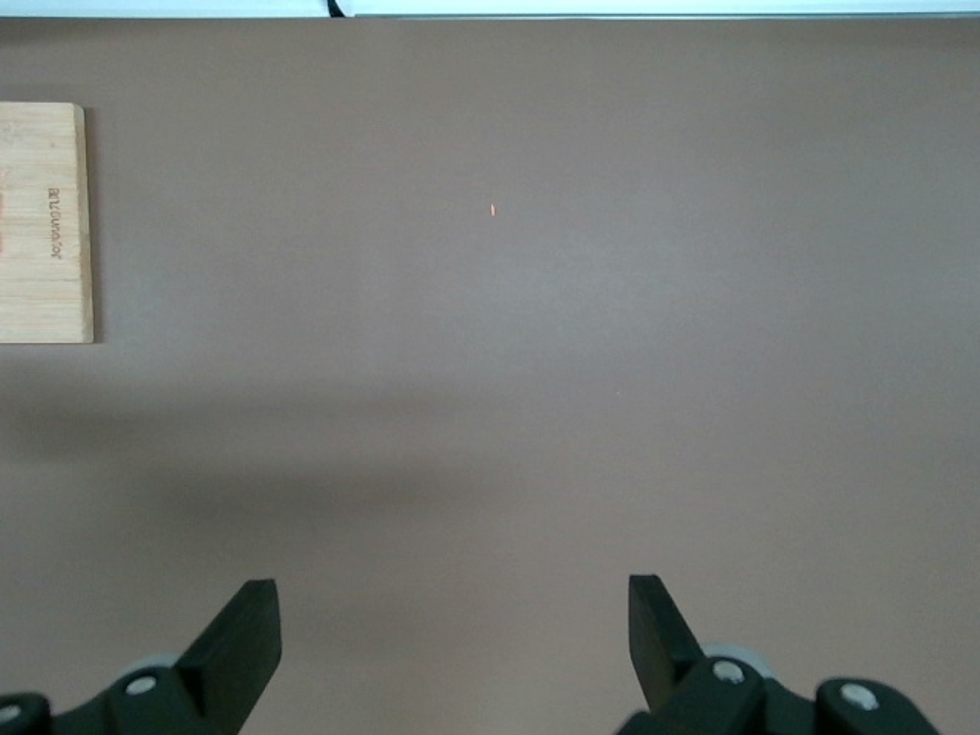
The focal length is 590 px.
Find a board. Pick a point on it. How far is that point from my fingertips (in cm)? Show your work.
Where the fingertips would meet: pixel (454, 585), depth ≈ 16.4 cm
Board: pixel (46, 268), depth ≈ 59.2 cm
Ahead = object depth - fingertip depth = 59.2 - 16.4 = 42.8 cm
Right of the fingertips ≈ -44.0 cm
Down from the fingertips ≈ -16.2 cm
Distance = √(ahead² + right² + down²) = √(42.8² + (-44.0)² + (-16.2)²) = 63.5 cm
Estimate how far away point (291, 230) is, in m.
0.607
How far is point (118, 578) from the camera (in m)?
0.626
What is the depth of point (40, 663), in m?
0.630
